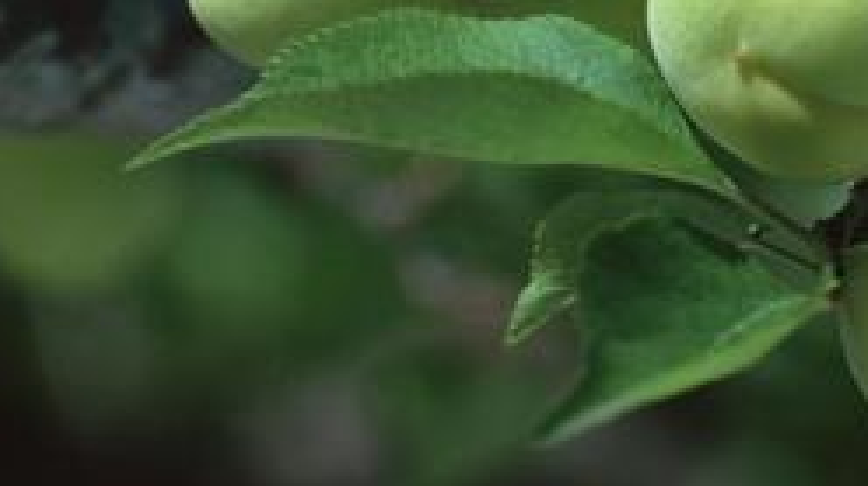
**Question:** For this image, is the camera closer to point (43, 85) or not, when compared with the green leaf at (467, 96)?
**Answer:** no

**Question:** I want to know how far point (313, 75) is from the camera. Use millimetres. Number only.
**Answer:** 327

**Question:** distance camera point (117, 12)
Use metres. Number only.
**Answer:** 0.457

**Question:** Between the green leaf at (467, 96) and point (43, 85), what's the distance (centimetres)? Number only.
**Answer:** 13.8

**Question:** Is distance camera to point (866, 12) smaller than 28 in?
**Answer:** yes

